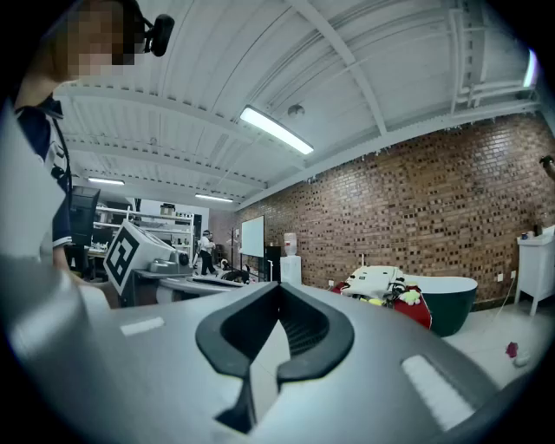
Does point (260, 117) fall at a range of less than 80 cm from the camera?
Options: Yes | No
No
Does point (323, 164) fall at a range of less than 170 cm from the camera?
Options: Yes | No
No
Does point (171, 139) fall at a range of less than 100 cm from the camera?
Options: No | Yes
No
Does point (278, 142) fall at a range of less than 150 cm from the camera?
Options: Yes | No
No
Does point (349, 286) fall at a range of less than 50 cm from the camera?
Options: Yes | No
No
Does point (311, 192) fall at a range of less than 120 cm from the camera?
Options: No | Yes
No
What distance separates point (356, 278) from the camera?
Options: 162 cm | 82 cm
82 cm
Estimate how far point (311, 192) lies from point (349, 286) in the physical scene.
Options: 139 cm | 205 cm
205 cm
